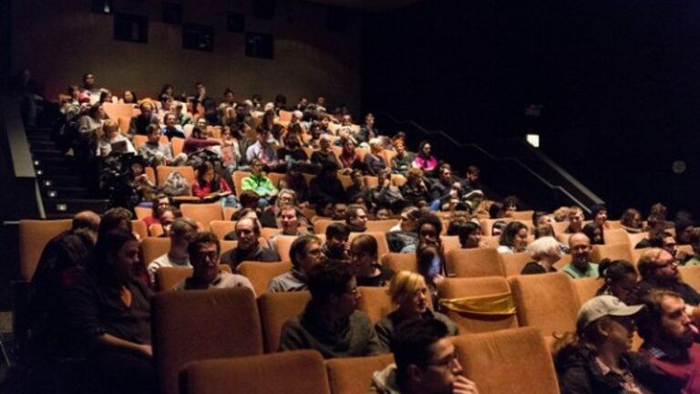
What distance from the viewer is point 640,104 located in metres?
8.51

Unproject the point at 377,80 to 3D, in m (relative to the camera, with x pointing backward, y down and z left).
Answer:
(-12.62, -2.09, -0.50)

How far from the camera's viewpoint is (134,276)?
9.33 feet

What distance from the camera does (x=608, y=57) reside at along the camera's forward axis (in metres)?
8.81

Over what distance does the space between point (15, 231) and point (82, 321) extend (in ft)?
8.05

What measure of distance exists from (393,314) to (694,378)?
1.13 metres

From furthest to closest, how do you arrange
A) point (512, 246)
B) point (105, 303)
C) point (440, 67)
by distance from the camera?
1. point (440, 67)
2. point (512, 246)
3. point (105, 303)

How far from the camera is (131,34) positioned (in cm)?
1062

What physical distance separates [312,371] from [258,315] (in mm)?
624

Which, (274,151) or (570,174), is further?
(570,174)

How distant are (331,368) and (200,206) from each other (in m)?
3.70

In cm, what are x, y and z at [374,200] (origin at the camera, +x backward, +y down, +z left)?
(-714, 3, -25)

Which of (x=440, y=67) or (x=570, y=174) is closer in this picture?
(x=570, y=174)

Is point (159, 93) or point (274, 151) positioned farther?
point (159, 93)

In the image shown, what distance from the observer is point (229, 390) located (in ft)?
5.73

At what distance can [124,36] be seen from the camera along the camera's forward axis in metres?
10.6

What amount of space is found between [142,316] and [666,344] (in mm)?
1987

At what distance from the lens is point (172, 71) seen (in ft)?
36.0

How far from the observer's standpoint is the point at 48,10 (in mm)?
9938

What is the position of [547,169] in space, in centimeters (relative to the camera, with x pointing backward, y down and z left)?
(-909, -36, -255)

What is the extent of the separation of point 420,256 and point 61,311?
1819 mm

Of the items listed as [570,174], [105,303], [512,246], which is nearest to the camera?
[105,303]

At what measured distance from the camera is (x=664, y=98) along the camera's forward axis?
8.29 metres
